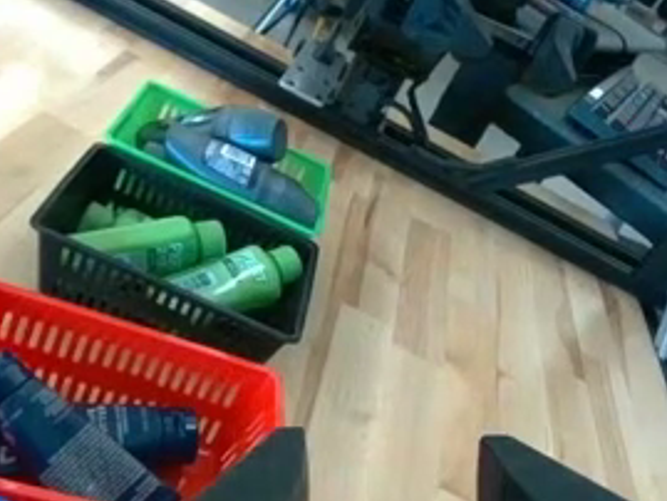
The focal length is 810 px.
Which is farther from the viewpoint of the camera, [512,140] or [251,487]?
[512,140]

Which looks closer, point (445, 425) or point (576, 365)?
point (445, 425)

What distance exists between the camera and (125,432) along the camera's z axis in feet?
1.096

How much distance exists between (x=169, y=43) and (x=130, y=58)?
0.058m

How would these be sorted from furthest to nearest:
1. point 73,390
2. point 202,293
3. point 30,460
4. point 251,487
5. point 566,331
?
point 566,331
point 202,293
point 73,390
point 30,460
point 251,487

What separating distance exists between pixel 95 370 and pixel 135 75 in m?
0.345

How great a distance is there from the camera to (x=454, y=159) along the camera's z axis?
75.9 cm

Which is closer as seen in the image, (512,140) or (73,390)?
(73,390)

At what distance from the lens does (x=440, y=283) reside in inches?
23.15

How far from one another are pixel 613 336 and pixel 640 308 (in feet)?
0.342

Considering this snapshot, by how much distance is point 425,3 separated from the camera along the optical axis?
0.594 metres

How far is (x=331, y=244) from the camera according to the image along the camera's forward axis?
1.845 feet

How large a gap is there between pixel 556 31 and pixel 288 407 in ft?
1.189

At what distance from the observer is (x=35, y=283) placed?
41.3 cm

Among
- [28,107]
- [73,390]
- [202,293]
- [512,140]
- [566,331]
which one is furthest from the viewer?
[512,140]

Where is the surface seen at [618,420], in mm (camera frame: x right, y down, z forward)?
(203, 121, 566)

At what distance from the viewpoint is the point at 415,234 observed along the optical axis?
2.072ft

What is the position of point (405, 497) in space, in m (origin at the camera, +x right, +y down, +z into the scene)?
(0.037, 0.129, 0.412)

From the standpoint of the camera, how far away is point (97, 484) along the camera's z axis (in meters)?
0.298

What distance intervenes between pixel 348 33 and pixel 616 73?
1.593 ft

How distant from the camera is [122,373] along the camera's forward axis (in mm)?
354

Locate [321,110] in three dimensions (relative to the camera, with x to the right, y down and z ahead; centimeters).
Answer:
(-1.1, -12.1, 71.9)
